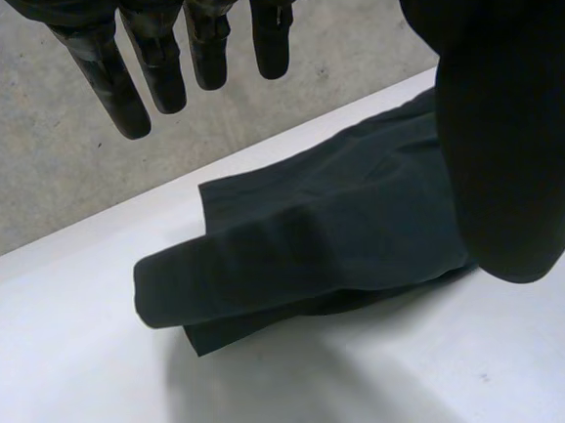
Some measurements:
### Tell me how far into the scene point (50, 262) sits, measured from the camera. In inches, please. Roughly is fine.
20 inches

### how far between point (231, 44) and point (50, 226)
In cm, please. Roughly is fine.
43 centimeters

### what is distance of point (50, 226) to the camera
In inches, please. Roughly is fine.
25 inches

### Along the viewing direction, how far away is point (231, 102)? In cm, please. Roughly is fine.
69 centimeters

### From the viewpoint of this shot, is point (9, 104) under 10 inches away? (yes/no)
no

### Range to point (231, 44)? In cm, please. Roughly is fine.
67 centimeters

